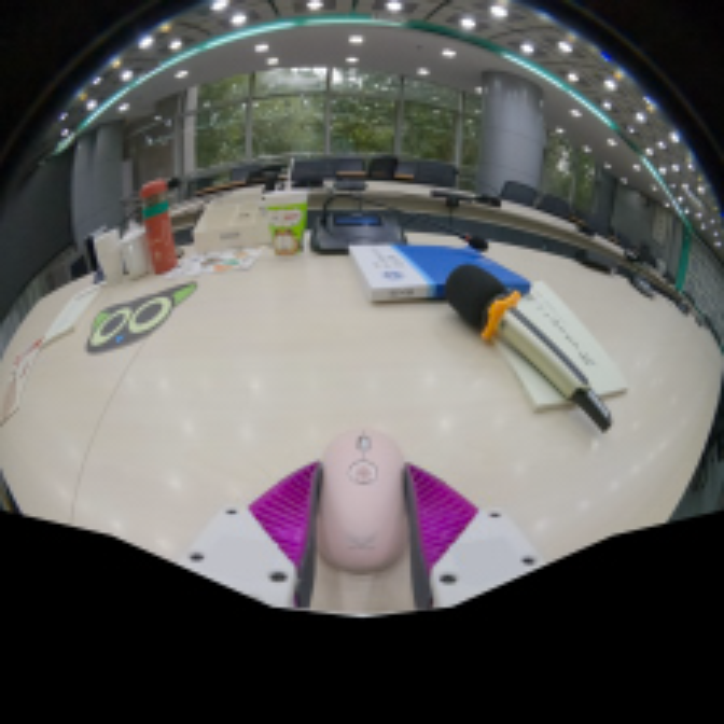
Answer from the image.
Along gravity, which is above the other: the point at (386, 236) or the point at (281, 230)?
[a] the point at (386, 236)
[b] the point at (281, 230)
[b]
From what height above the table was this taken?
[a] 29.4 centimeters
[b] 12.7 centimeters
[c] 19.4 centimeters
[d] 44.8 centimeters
[c]
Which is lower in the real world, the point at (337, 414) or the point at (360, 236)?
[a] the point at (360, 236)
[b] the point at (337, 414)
[b]
